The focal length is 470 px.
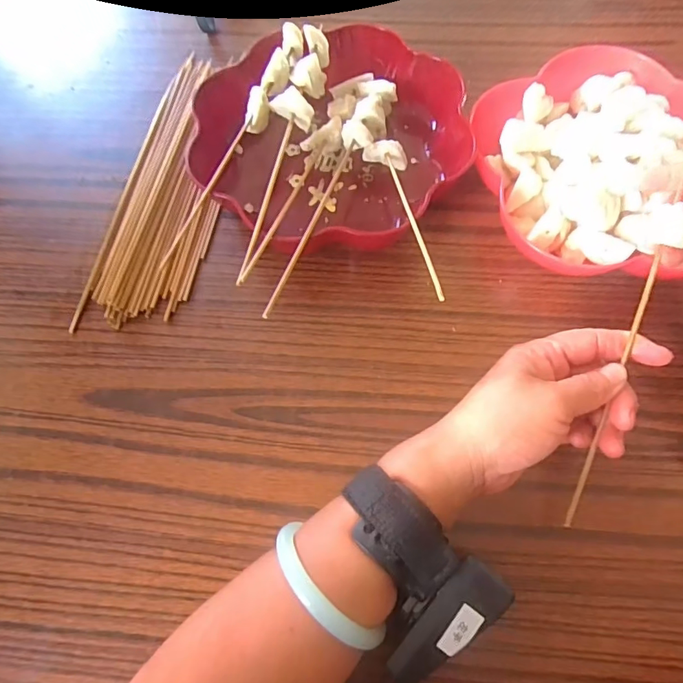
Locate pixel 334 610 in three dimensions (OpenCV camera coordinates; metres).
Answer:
(-0.003, 0.121, 0.211)

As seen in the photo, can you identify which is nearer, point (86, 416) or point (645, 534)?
point (645, 534)

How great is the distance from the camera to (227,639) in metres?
0.209

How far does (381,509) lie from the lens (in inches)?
8.90

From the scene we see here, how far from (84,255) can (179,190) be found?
0.089 meters

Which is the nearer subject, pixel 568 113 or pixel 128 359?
pixel 128 359

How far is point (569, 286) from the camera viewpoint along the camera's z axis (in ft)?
1.106

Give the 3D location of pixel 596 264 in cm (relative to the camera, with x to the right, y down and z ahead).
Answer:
(17.0, -5.2, 31.4)

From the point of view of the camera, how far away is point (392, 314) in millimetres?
334

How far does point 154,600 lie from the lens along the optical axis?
10.78 inches

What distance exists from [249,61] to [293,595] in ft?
1.261

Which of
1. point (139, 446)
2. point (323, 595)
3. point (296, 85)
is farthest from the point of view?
point (296, 85)

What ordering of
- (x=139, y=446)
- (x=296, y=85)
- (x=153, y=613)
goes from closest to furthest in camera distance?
(x=153, y=613)
(x=139, y=446)
(x=296, y=85)

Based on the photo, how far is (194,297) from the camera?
0.345 metres

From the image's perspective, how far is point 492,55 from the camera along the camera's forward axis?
1.416 ft

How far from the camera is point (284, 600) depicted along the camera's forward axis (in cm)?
21.5

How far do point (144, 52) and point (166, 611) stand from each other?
0.475 meters

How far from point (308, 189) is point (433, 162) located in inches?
3.98

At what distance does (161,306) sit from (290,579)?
213 mm

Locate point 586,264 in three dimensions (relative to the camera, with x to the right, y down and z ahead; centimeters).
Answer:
(16.5, -5.2, 31.7)

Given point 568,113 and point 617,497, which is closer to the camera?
point 617,497

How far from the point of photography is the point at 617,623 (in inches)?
10.23

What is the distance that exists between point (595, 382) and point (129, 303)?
30.3 cm
